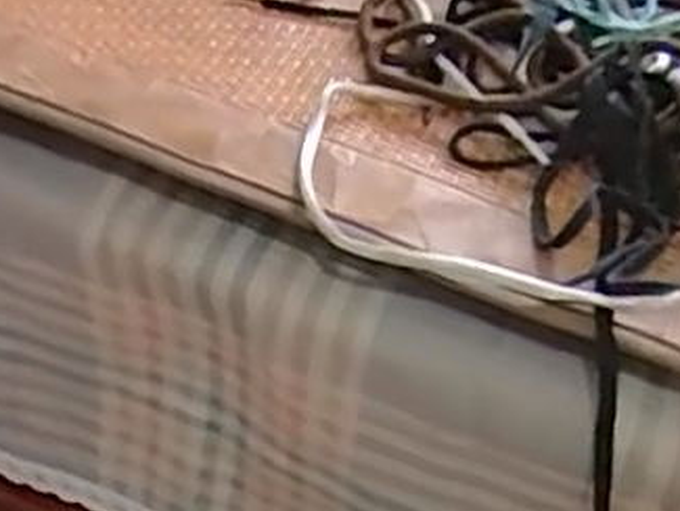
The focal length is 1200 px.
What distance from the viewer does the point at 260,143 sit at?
0.485 m

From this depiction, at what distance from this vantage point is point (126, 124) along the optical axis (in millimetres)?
481

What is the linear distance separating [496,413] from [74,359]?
202 millimetres

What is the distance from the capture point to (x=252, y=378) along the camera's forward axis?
500 millimetres

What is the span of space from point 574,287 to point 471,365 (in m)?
0.046

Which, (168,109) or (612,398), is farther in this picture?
(168,109)

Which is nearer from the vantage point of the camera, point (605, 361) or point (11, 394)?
point (605, 361)

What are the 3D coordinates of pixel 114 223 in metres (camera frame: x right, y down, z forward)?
(-0.090, -0.013, 0.474)

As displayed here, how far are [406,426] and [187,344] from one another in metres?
0.104

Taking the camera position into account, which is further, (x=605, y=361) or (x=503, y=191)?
(x=503, y=191)

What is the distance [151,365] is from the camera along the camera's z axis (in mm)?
523

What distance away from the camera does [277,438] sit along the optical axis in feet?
1.644

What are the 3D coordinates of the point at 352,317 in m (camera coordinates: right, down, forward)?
(0.005, 0.023, 0.453)

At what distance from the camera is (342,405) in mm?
467

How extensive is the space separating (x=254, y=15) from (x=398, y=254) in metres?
0.186

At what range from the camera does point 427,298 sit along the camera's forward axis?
0.459 metres

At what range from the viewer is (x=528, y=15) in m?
0.547

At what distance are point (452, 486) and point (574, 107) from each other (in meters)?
0.163

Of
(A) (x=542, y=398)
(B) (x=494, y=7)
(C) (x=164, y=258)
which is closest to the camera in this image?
(A) (x=542, y=398)

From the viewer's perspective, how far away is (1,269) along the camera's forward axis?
0.513 meters

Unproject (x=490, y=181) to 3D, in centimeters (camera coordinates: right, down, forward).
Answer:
(6.2, -3.1, 49.2)

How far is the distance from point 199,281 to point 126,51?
126 millimetres

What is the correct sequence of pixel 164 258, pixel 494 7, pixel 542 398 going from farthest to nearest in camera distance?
pixel 494 7 → pixel 164 258 → pixel 542 398
